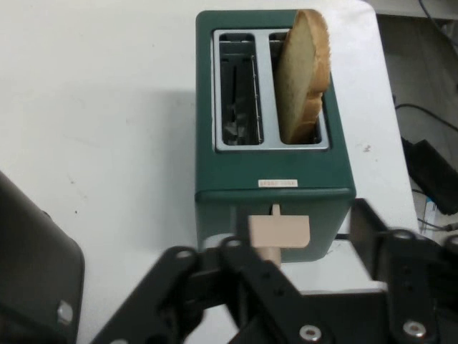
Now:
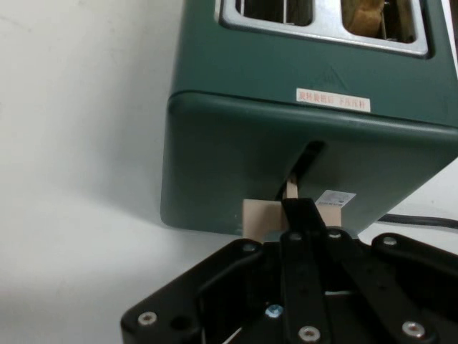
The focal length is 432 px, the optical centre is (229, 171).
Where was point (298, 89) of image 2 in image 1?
[259, 180]
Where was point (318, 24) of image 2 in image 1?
[267, 142]
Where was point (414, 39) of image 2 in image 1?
[321, 141]
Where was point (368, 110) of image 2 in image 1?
[296, 185]
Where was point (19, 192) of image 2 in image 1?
[109, 254]
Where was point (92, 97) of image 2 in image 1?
[144, 184]
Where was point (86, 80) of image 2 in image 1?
[139, 173]
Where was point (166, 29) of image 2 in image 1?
[185, 128]
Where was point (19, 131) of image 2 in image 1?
[102, 214]
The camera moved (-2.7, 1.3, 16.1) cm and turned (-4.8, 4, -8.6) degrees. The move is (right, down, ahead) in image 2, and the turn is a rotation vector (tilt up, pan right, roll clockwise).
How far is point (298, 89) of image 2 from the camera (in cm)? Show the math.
In image 1: (259, 180)
Lens distortion: small
Without the rotation = (259, 180) rotated by (4.8, -4, 8.6) degrees = (230, 146)
Parallax in x = 230 - 298 = -68 px
Pixels from centre = 230 - 229 = 1 px
Depth = (focal length * move right - pixels from centre * move ahead) / parallax = (432 * (-2.7) - 1 * 16.1) / (-68) = (-1166.4 - 16.1) / (-68) = -1182.5 / (-68) = 17.4 cm
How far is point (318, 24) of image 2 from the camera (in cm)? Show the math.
In image 1: (267, 142)
Lens distortion: small
Without the rotation = (267, 142) rotated by (4.8, -4, 8.6) degrees = (244, 109)
Parallax in y = 109 - 24 = 85 px
Pixels from centre = 109 - 171 = -62 px
Depth = (focal length * move down - pixels from centre * move ahead) / parallax = (432 * 1.3 - (-62) * 16.1) / 85 = (561.6 - (-998.2)) / 85 = 1559.8 / 85 = 18.4 cm
